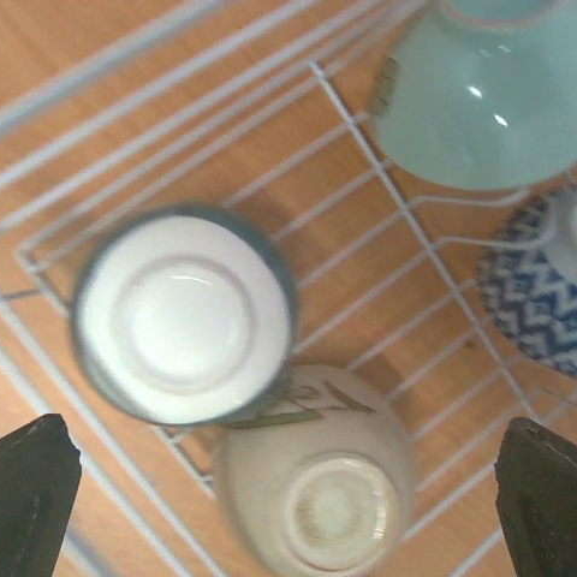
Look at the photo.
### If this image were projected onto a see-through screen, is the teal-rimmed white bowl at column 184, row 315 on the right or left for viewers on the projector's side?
left

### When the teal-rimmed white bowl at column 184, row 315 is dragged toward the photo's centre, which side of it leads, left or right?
right

